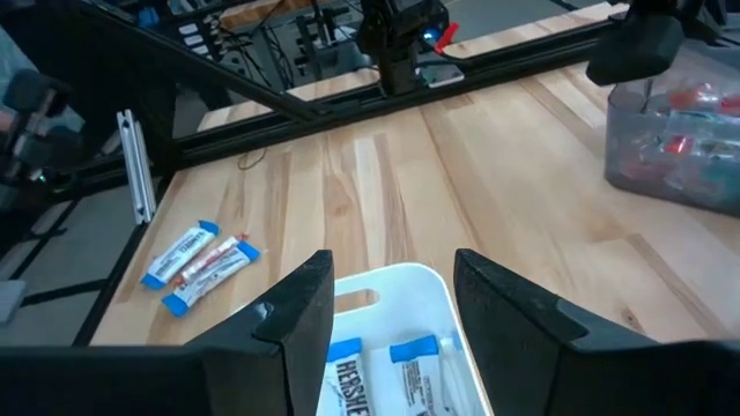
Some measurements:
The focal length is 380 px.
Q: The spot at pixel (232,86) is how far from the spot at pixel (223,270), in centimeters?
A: 25.3 cm
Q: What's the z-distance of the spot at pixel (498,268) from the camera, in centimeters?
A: 9.2 cm
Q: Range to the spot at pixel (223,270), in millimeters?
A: 364 mm
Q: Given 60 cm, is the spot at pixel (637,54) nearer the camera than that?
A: yep
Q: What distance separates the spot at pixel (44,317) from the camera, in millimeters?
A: 1655 mm
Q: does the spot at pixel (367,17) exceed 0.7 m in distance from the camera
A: nope
